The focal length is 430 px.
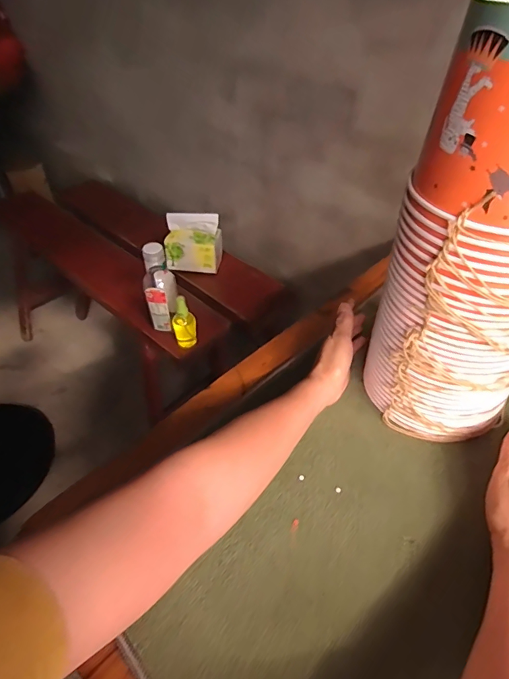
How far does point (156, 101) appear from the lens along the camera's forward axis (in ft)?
4.755

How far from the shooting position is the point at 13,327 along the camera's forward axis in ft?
5.393

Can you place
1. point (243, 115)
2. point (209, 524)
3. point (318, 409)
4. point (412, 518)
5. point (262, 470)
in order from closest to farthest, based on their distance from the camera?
point (209, 524) → point (262, 470) → point (412, 518) → point (318, 409) → point (243, 115)

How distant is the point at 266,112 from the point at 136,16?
482 mm

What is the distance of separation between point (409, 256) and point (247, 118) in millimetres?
842

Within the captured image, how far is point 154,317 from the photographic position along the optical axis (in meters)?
0.906

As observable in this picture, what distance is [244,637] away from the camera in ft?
1.190

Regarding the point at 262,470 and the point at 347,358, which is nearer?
the point at 262,470

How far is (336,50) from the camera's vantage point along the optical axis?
84.2 centimetres

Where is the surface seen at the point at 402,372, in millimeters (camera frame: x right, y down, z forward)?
(158, 35, 456)

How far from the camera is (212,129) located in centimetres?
121.3

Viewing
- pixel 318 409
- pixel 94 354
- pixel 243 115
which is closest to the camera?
pixel 318 409

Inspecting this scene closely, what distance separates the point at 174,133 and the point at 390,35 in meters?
0.994

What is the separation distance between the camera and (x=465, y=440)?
489mm

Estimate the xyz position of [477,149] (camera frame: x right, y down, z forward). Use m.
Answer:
(0.162, -0.137, 0.309)

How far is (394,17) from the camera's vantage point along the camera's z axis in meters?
0.746

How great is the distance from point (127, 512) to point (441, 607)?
28.3cm

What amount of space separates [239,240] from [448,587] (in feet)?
3.776

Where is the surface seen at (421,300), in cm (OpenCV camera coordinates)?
(15.6, -3.6, 39.8)

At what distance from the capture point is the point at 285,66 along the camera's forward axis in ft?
2.995

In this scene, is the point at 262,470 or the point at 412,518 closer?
the point at 262,470

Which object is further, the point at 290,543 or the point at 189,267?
the point at 189,267

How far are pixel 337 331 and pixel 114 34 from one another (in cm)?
121.0
